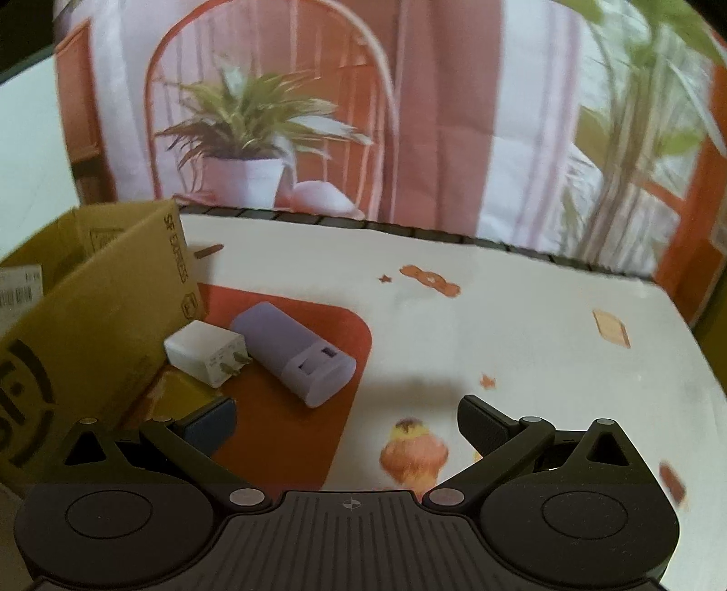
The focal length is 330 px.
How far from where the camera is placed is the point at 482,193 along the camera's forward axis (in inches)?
14.22

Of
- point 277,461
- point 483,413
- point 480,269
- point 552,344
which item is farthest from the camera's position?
point 480,269

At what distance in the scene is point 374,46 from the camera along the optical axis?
0.930 feet

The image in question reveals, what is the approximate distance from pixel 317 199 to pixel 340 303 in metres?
0.215

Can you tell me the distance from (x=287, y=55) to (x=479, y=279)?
343mm

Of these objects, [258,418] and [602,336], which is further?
[602,336]

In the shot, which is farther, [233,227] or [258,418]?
[233,227]

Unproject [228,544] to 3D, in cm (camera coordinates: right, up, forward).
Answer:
(-1.9, -3.6, 4.3)

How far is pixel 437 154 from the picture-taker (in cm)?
35.0

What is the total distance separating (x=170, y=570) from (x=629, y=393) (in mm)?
298

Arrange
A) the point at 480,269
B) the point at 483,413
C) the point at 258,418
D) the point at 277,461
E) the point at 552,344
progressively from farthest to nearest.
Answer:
the point at 480,269 > the point at 552,344 > the point at 258,418 > the point at 277,461 > the point at 483,413

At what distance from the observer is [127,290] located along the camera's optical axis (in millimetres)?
172

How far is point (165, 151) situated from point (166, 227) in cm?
37.9

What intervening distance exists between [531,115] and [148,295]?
1.297ft

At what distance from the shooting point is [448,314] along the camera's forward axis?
0.887 ft

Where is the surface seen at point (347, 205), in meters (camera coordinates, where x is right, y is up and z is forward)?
(0.000, 0.148, 0.430)

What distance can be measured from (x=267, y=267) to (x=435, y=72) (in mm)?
278

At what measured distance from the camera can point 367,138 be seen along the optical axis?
1.192ft

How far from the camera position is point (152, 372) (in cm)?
20.3

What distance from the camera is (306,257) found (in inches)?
13.57

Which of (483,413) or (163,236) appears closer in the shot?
(483,413)

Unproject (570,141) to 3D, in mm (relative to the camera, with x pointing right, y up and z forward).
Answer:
(249, 197, 279)

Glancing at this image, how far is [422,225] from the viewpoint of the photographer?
41.6 centimetres
